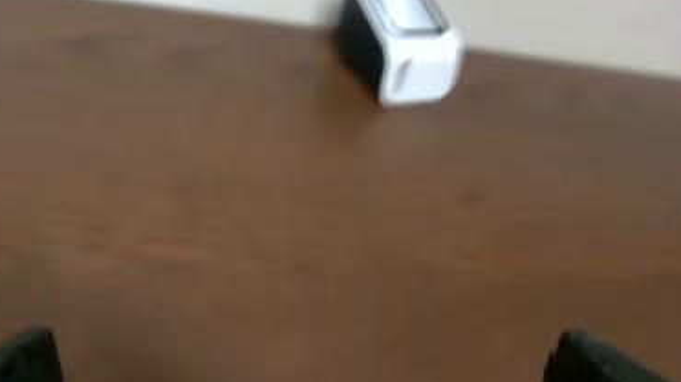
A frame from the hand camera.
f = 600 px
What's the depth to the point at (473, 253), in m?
0.443 m
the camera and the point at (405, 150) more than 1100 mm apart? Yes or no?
No
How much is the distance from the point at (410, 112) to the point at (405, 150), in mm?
67 mm
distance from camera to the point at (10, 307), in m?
0.305 m
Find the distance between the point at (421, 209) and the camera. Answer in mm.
466 mm
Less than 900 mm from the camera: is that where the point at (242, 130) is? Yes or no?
Yes
